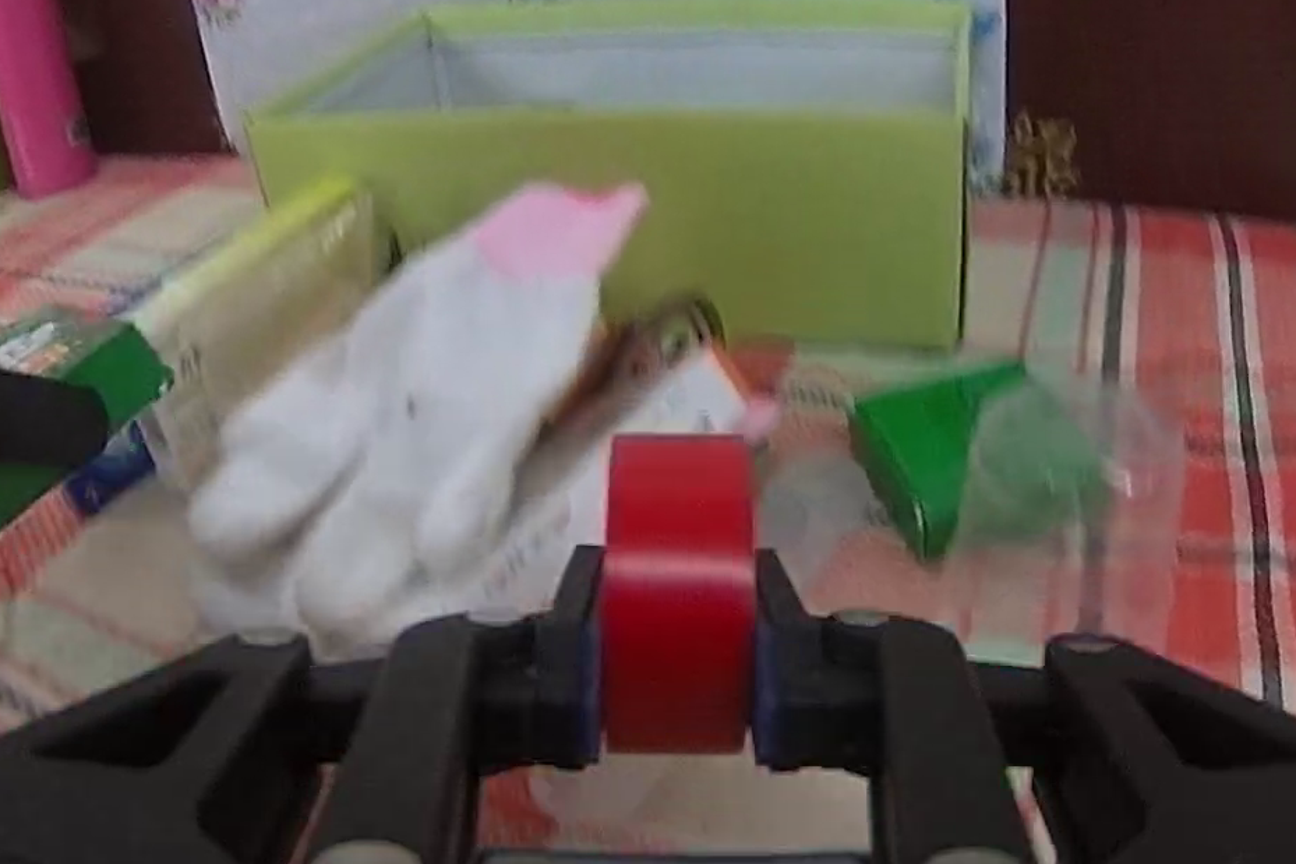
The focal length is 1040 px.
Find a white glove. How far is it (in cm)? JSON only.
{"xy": [389, 438], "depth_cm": 23.7}
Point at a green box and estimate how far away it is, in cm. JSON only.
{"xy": [793, 136], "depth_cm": 33.1}
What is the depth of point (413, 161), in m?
0.385
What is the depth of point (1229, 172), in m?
0.440
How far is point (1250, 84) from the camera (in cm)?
41.7
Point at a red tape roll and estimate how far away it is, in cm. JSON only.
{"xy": [677, 602], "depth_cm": 11.1}
